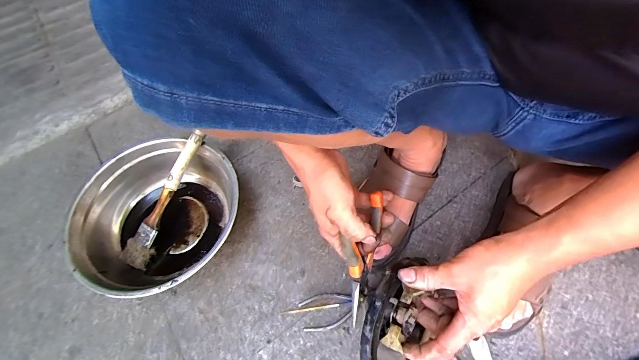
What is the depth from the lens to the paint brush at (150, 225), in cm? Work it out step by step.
Edges: (205, 134), (130, 265)
True size parallel to the image plane ≈ 24.0 cm
Size in pixels = √((205 - 130)² + (265 - 134)²) = 151 px
Focal length ≈ 310 px
Depth = focal length · true size / size in pixels = 310 · 24.0 / 151 = 49.3 cm
